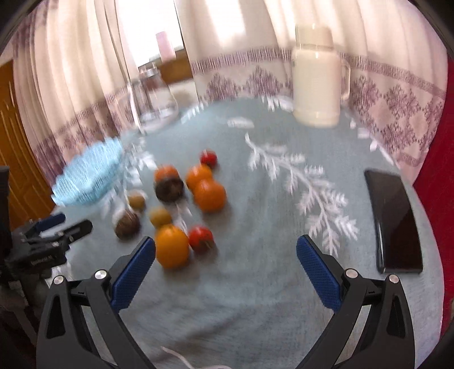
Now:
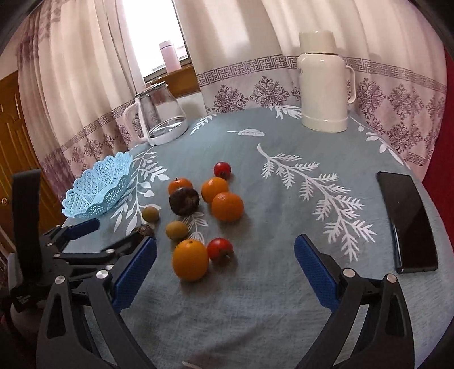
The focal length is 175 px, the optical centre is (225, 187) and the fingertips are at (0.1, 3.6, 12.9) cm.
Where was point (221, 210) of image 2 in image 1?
[204, 199]
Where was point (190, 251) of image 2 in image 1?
[172, 239]
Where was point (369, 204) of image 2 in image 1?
[354, 201]
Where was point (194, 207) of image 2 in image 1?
[179, 195]
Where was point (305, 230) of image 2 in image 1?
[287, 222]
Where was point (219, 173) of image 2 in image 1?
[205, 161]
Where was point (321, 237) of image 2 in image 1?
[302, 231]
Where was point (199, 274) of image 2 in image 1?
[179, 262]
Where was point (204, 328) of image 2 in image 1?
[182, 315]
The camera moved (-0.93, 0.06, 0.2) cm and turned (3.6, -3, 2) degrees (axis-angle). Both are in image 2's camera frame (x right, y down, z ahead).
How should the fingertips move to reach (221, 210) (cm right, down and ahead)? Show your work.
In image 1: (204, 199)
Lens distortion: small
Corrected for the turn = (204, 199) rotated by (-3.6, 3, -2) degrees = (214, 211)
Disparity in x = 214 − 221 = -7 px, too small to triangulate
Depth by eye ≈ 20.2 cm
Right of the camera = (x − centre x) × depth ÷ focal length = (221 − 225) × 20.2 ÷ 175 = -0.5 cm
Down from the camera = (y − centre y) × depth ÷ focal length = (210 − 187) × 20.2 ÷ 175 = 2.7 cm
From the fingertips = (right, down, depth) − fingertips = (-0.5, 2.7, 20.2) − (0.1, 3.6, 12.9) = (-0.6, -0.9, 7.3) cm
Would the fingertips close on that exact spot? no
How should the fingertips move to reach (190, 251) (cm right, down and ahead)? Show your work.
In image 1: (172, 239)
Lens distortion: small
Corrected for the turn = (172, 239) rotated by (-3.6, 3, -2) degrees = (183, 252)
Disparity in x = 183 − 190 = -7 px, too small to triangulate
Depth by eye ≈ 15.4 cm
Right of the camera ≈ -3.3 cm
Down from the camera ≈ 6.1 cm
From the fingertips = (right, down, depth) − fingertips = (-3.3, 6.1, 15.4) − (0.1, 3.6, 12.9) = (-3.4, 2.5, 2.5) cm
Would the fingertips close on that exact spot? no
